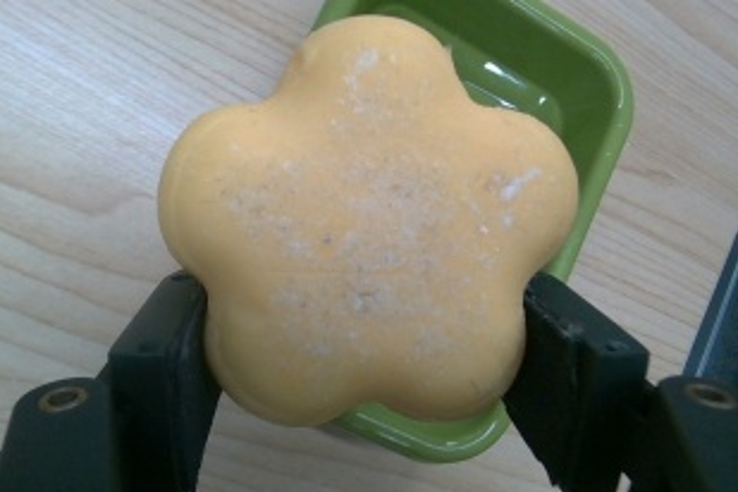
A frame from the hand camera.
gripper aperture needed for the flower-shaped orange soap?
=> 2.3 in.
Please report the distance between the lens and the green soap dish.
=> 6.2 in.
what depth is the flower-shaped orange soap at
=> 2.8 in.
